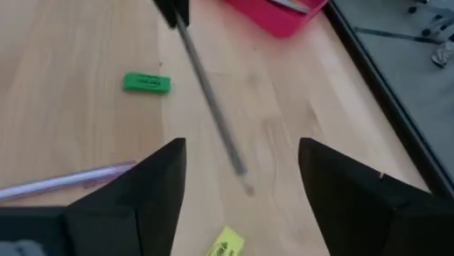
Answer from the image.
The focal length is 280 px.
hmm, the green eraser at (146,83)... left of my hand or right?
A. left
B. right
A
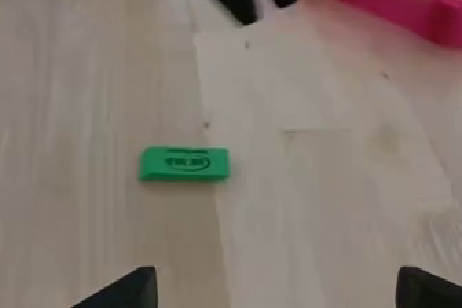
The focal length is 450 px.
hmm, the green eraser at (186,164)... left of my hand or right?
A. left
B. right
A
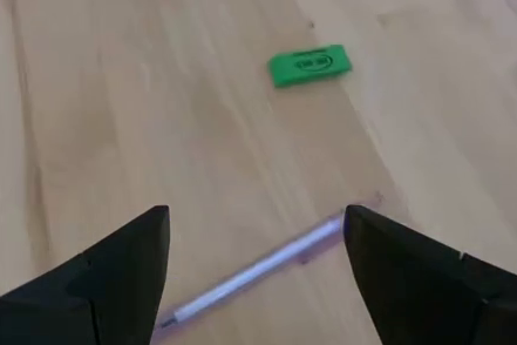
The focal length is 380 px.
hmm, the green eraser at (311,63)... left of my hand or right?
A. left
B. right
B
